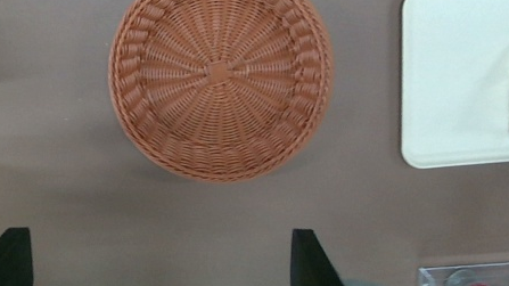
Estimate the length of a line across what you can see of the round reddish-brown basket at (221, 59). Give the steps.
Real size ≈ 28.8 cm
Opposite edges: (109, 71), (331, 71)
Size in the image = 331 - 109 = 222 px
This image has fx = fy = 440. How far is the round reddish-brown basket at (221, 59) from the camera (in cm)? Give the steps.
Distance from the camera = focal length * real size / size in the image = 440 * 28.8 / 222 = 57.1 cm
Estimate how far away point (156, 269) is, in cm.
68.0
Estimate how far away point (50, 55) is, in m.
0.62
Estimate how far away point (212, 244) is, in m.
0.67
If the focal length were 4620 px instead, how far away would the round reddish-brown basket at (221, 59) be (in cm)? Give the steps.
Distance from the camera = focal length * real size / size in the image = 4620 * 28.8 / 222 = 599.4 cm
